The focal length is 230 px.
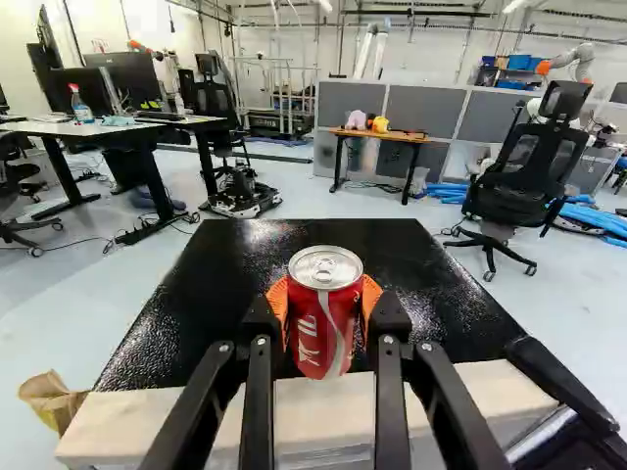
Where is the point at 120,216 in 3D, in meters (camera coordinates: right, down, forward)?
(-1.845, -0.269, 2.096)

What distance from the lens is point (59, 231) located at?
184.2 cm

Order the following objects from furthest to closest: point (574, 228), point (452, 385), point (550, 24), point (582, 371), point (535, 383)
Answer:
point (550, 24)
point (574, 228)
point (582, 371)
point (535, 383)
point (452, 385)

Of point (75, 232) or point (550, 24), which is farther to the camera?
point (550, 24)

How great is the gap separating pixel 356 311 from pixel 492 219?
193.0 cm

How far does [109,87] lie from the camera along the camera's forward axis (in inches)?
61.16

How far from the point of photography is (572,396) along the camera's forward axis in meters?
0.211

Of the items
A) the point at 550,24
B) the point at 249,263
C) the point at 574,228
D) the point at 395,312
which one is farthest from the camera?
the point at 550,24

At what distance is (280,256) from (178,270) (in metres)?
0.150

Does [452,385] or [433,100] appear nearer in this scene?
[452,385]

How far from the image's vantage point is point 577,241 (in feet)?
7.232

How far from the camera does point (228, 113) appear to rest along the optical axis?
229.8 centimetres

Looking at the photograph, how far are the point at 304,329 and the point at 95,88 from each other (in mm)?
2267

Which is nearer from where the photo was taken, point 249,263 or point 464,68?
point 249,263

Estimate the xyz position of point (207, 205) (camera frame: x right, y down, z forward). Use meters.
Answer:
(-1.146, -0.408, 2.309)

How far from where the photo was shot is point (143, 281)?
1.428 meters

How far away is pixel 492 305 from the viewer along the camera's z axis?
0.320m

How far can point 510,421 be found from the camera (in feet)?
0.688

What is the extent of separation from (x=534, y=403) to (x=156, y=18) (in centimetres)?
911.0

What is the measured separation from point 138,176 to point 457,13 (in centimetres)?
809.0

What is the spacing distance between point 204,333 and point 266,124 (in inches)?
223.50

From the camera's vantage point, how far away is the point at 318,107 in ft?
9.323

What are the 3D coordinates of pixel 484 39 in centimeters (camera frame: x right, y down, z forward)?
(417.0, -534.9, 584.2)
